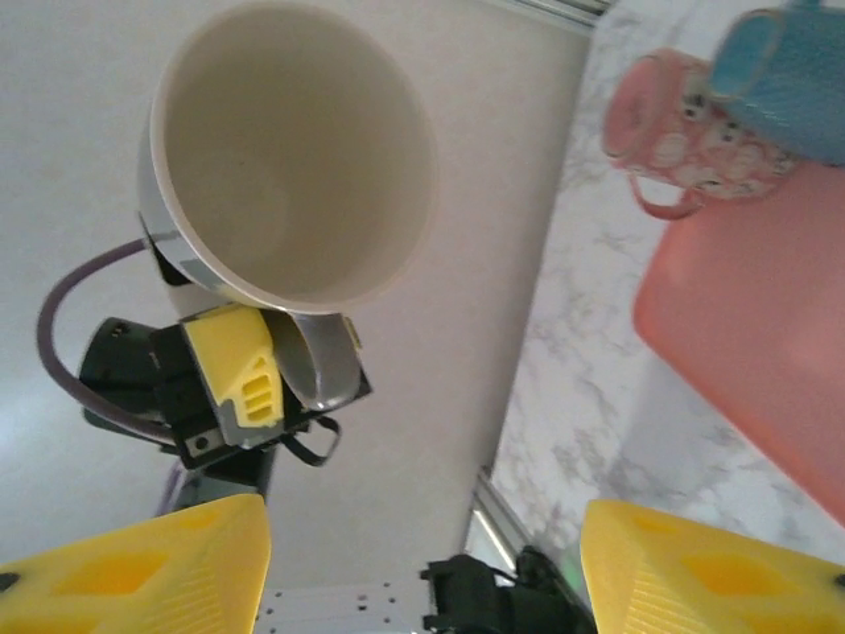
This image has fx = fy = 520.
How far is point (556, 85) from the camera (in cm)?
80.3
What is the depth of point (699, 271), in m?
0.446
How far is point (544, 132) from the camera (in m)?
0.806
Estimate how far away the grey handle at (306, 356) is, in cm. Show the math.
Actual size ≈ 3.0 cm
Edges: (278, 365), (353, 344)
Apparent size = √((353 - 278)² + (365 - 344)²) = 78 px
Distance = focal length × actual size / apparent size = 520 × 3.0 / 78 = 20.0 cm
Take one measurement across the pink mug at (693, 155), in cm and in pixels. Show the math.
Actual size ≈ 12.7 cm
Edges: (622, 80), (737, 201)
Apparent size = √((737 - 622)² + (201 - 80)²) = 167 px
